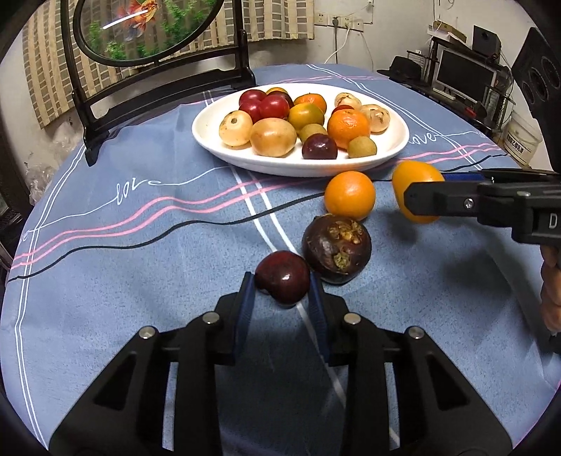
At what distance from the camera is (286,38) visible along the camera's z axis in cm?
69.6

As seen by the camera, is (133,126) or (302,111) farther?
(133,126)

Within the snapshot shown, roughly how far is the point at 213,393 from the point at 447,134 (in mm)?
414

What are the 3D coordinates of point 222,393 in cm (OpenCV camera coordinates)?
(-3.0, 9.0, 8.3)

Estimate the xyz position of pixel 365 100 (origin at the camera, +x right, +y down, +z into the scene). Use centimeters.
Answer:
(12.9, -18.3, 26.9)

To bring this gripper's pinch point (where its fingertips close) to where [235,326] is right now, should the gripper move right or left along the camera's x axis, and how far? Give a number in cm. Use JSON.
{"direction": "left", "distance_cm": 1.7}

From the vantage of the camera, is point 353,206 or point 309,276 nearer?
point 309,276

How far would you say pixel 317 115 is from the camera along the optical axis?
0.210 m

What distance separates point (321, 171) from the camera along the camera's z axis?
0.158 m

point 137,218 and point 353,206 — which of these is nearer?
point 353,206

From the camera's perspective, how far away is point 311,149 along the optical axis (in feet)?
0.582

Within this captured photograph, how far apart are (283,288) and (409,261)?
9.6 centimetres

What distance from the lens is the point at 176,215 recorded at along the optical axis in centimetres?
15.4

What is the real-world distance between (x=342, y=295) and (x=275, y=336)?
0.155ft

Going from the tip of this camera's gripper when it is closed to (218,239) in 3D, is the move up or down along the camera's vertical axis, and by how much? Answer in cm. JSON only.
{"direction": "up", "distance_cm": 2.3}

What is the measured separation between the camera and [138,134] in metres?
0.289

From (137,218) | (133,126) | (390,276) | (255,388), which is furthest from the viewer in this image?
(133,126)

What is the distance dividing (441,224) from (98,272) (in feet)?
0.958

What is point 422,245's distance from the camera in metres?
0.141

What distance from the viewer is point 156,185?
18.1cm

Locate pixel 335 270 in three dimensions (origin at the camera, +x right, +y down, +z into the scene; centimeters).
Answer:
(3.0, 2.6, 11.4)

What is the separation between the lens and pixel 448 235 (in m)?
0.143

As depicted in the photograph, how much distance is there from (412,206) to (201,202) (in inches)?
6.24

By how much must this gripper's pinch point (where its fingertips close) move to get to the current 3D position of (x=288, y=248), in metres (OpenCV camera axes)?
(0.006, -0.017, 0.017)

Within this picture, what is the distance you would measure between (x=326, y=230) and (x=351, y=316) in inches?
2.21

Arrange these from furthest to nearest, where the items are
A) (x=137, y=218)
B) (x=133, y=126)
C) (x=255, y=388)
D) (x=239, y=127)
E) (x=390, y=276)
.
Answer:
1. (x=133, y=126)
2. (x=239, y=127)
3. (x=137, y=218)
4. (x=390, y=276)
5. (x=255, y=388)

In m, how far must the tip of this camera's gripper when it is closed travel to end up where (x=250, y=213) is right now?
0.059
